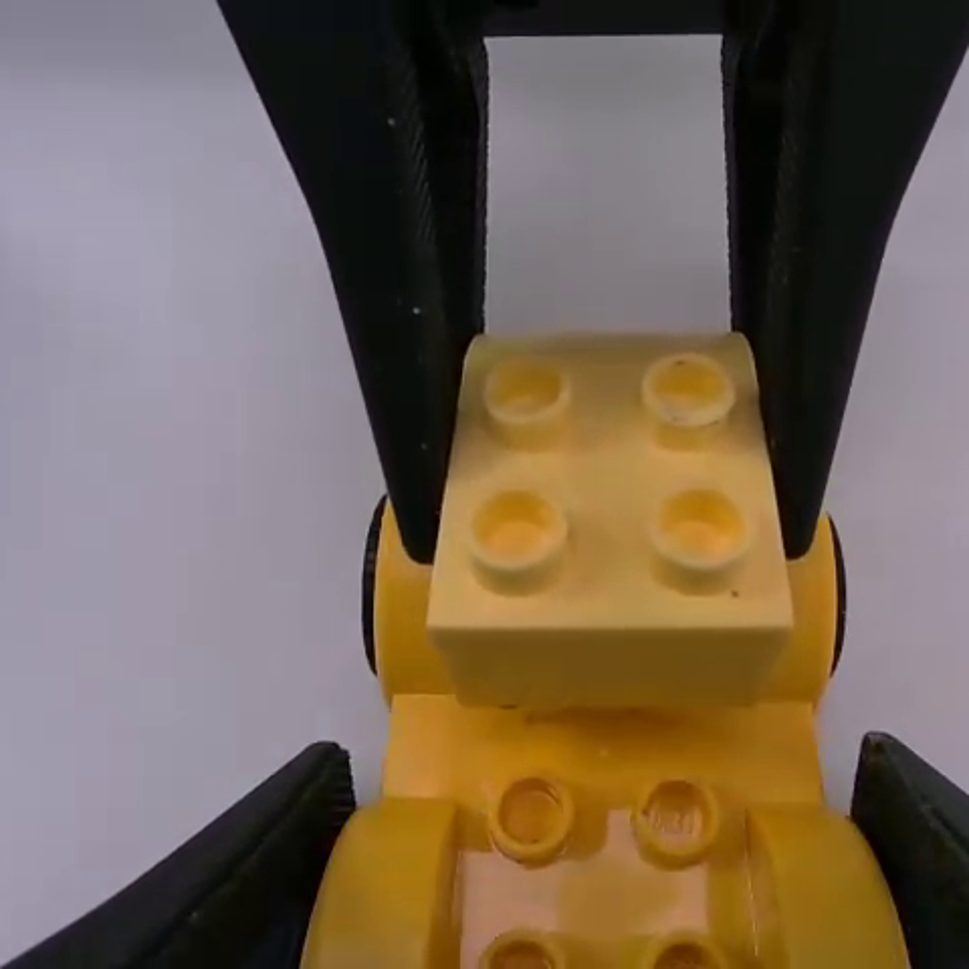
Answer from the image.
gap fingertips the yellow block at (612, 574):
3.6 centimetres
